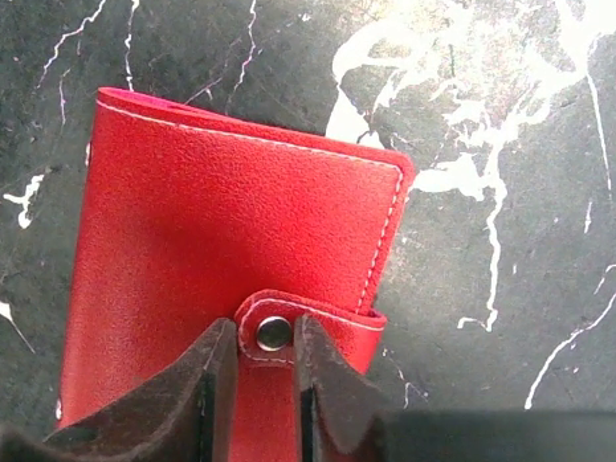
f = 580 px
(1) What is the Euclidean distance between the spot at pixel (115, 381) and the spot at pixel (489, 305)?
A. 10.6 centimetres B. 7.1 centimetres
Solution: A.
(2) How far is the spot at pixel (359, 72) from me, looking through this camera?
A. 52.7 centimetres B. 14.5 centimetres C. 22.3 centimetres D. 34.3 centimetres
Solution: B.
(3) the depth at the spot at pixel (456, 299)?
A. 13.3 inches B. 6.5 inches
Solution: B.
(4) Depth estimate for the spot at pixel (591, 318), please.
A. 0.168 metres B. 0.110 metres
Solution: A.
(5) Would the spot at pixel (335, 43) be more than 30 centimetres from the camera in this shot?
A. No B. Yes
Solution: A.
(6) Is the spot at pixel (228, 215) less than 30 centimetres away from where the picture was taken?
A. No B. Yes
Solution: B.
